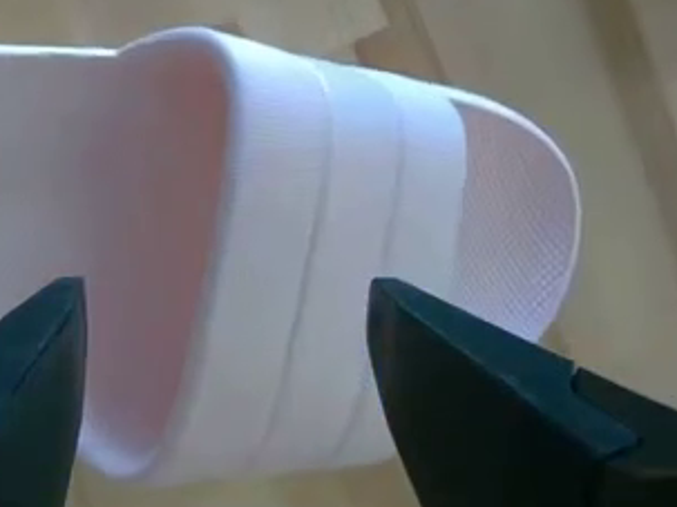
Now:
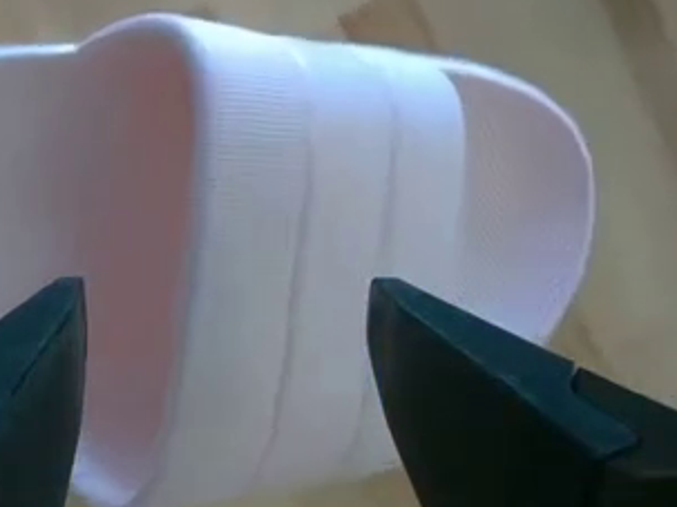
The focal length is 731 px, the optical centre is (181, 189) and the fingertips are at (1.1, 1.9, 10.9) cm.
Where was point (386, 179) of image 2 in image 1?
[392, 195]
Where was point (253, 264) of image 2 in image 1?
[267, 262]
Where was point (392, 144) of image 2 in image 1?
[398, 163]
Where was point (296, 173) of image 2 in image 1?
[312, 185]
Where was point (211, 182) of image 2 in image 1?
[235, 188]
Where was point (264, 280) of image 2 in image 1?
[276, 277]
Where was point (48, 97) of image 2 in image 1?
[85, 98]
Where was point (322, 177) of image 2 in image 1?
[336, 190]
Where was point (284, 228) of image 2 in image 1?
[298, 237]
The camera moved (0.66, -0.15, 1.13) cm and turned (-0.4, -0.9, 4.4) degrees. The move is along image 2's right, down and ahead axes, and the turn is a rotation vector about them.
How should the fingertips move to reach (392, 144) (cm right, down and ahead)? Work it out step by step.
Match in image 1: (398, 163)
Lens distortion: small
Corrected for the turn = (398, 163) rotated by (0.4, 0.9, -4.4) degrees = (408, 141)
Parallax in x = 408 - 392 = 16 px
Pixels from centre = 408 - 181 = 227 px
Depth = (focal length · move right - pixels from centre · move ahead) / parallax = (731 · 0.66 - 227 · 1.13) / 16 = (482.46 - 256.51) / 16 = 225.95 / 16 = 14.1 cm
Right of the camera = (x - centre x) · depth / focal length = (392 - 181) · 14.1 / 731 = 4.1 cm
Down from the camera = (y - centre y) · depth / focal length = (144 - 189) · 14.1 / 731 = -0.9 cm
From the fingertips = (right, down, depth) - fingertips = (4.1, -0.9, 14.1) - (1.1, 1.9, 10.9) = (3.0, -2.8, 3.2) cm
Would the fingertips close on that exact spot? no
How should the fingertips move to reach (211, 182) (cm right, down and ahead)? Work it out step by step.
Match in image 1: (235, 188)
Lens distortion: small
Corrected for the turn = (235, 188) rotated by (0.4, 0.9, -4.4) degrees = (246, 178)
Parallax in x = 246 - 211 = 35 px
Pixels from centre = 246 - 181 = 65 px
Depth = (focal length · move right - pixels from centre · move ahead) / parallax = (731 · 0.66 - 65 · 1.13) / 35 = (482.46 - 73.45) / 35 = 409.01 / 35 = 11.7 cm
Right of the camera = (x - centre x) · depth / focal length = (211 - 181) · 11.7 / 731 = 0.5 cm
Down from the camera = (y - centre y) · depth / focal length = (182 - 189) · 11.7 / 731 = -0.1 cm
From the fingertips = (right, down, depth) - fingertips = (0.5, -0.1, 11.7) - (1.1, 1.9, 10.9) = (-0.6, -2.0, 0.8) cm
Would the fingertips close on that exact spot? maybe
